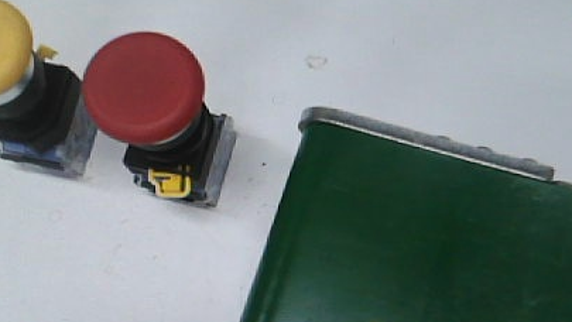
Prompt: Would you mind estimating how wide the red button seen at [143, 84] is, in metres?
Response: I'd say 0.037 m.

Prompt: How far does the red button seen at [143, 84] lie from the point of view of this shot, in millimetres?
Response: The depth is 218 mm.

